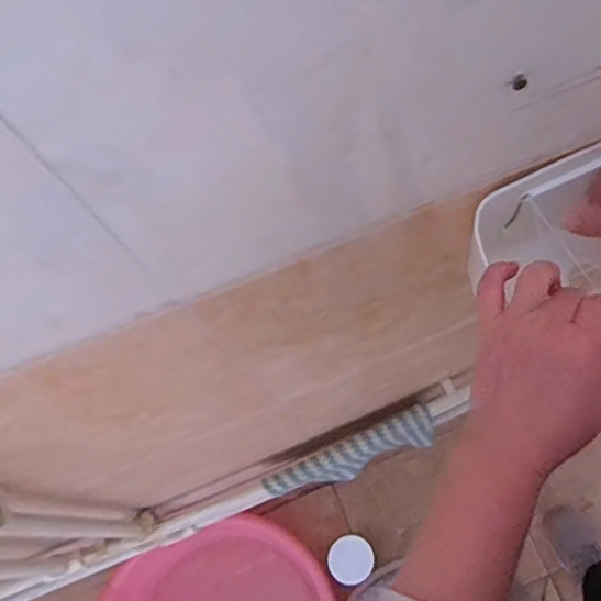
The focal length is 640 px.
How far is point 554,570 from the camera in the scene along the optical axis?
1081 mm

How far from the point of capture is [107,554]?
0.87 meters

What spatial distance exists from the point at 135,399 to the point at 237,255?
182mm

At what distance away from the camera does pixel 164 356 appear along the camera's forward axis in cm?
45.8

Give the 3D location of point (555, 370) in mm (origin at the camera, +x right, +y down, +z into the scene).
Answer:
(129, 36, 313)

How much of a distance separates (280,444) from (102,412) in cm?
36.7

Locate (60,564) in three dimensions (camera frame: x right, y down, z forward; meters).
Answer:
(-0.294, 0.328, 0.841)

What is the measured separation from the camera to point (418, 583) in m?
0.31

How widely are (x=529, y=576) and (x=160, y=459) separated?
2.420 ft

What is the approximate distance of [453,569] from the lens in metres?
0.30

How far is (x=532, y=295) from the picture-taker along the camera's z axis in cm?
34.0

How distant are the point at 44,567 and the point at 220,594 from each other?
423mm

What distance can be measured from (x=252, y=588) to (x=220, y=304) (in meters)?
0.93

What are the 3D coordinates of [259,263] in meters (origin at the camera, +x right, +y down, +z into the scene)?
(-0.023, -0.022, 0.391)

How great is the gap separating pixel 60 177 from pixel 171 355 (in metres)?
0.22

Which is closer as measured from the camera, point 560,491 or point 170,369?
point 170,369

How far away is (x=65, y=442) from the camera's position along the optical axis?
52.8 cm

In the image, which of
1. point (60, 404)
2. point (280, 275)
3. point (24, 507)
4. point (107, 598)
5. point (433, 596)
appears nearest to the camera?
point (433, 596)

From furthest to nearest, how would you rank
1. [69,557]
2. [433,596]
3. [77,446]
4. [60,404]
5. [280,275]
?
1. [69,557]
2. [77,446]
3. [60,404]
4. [280,275]
5. [433,596]

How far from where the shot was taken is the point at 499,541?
1.002ft

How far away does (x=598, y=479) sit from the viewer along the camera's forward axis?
115.5 centimetres

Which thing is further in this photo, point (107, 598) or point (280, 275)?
point (107, 598)
